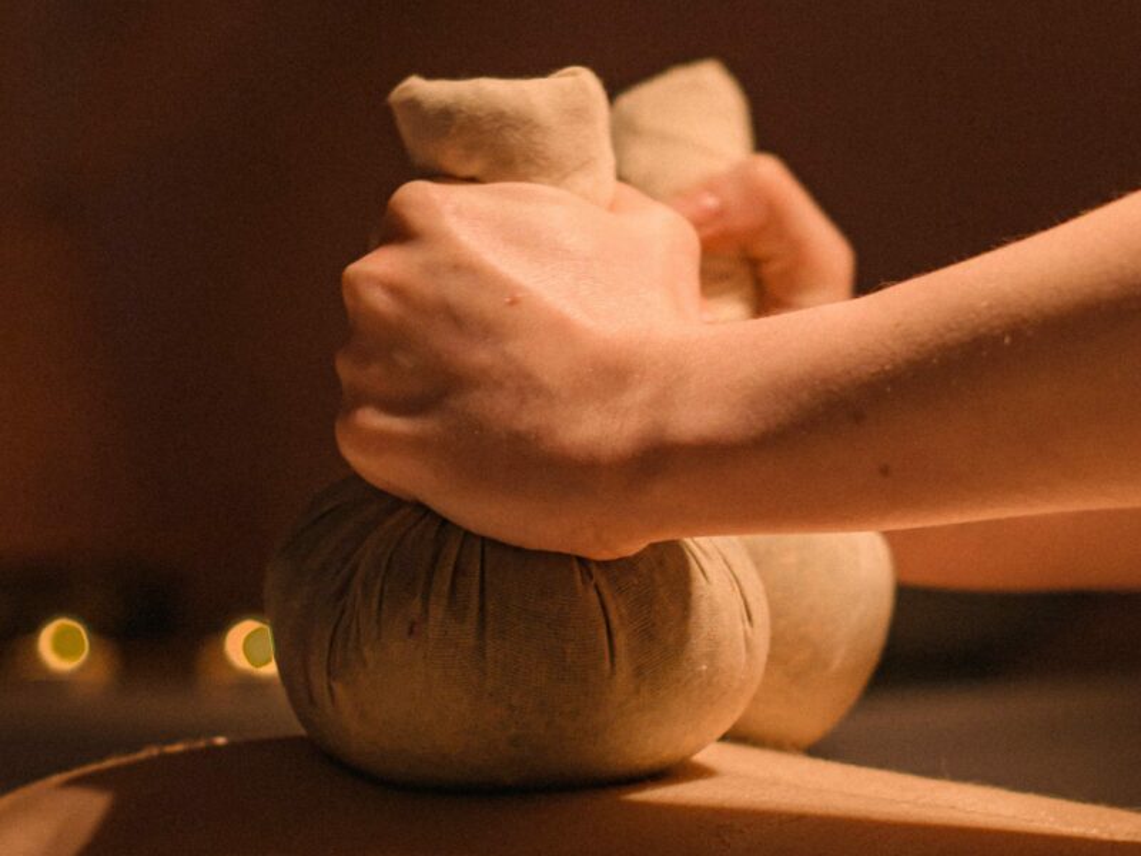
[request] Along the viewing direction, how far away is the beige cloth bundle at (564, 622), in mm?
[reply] ~434 millimeters
